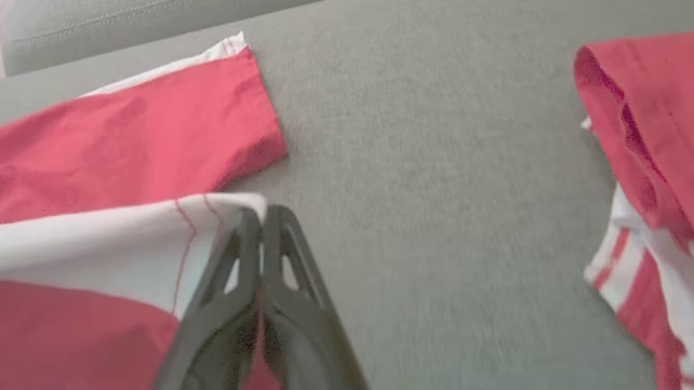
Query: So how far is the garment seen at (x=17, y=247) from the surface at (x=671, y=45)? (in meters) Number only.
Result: 0.263
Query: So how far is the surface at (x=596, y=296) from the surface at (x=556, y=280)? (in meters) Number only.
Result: 0.015
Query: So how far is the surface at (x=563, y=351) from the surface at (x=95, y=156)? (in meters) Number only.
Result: 0.262
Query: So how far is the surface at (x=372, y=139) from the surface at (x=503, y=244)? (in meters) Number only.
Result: 0.090
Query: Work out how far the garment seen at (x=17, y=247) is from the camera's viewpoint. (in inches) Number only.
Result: 4.6
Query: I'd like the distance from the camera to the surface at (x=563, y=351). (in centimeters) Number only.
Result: 21.4
